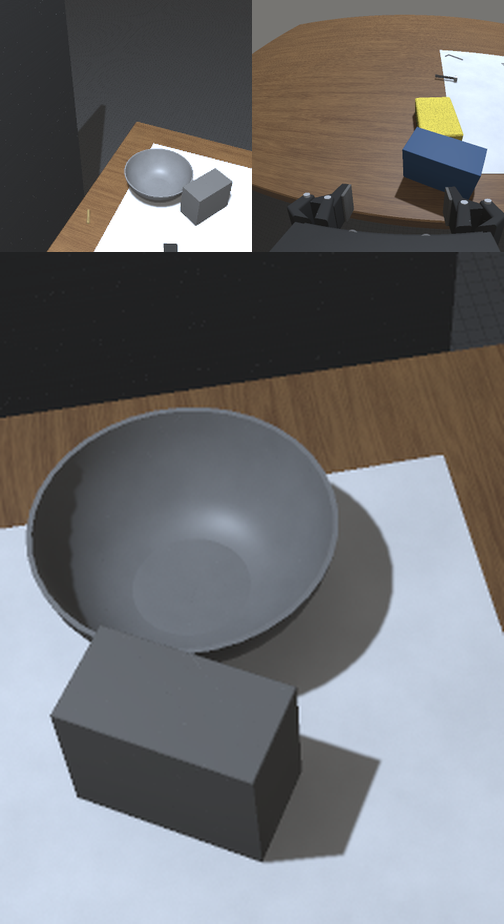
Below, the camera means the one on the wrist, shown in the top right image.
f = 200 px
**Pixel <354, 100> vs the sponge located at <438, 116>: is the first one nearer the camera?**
No

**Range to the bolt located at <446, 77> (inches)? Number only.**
16.8

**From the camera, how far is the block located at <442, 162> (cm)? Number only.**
20.3

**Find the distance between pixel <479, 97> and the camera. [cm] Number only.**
37.4

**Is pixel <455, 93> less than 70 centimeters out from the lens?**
Yes

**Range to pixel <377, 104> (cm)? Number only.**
38.8

